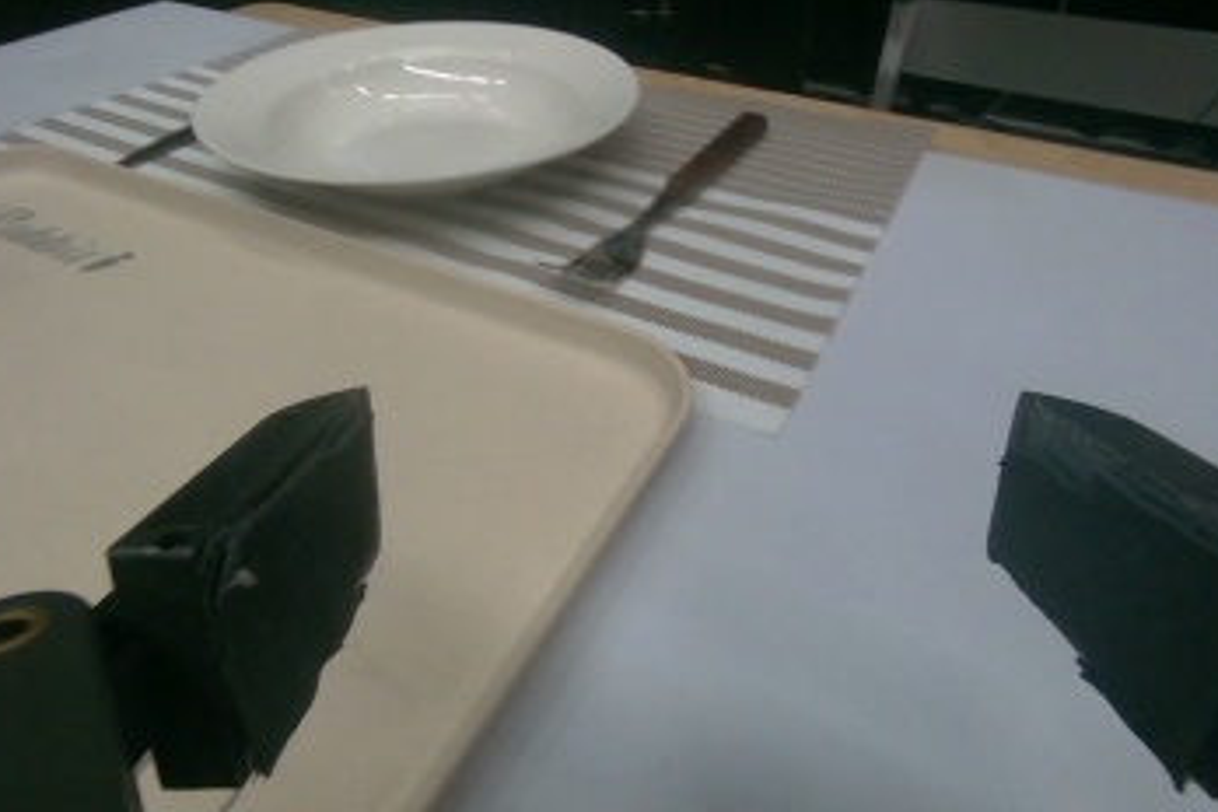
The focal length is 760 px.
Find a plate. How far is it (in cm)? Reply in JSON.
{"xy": [425, 106], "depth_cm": 42.5}
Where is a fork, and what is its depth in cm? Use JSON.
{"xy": [610, 260], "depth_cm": 31.4}
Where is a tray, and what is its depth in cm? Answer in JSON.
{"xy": [106, 313], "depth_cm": 28.6}
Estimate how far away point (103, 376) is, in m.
0.259
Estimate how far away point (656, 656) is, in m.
0.185
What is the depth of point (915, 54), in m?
1.593
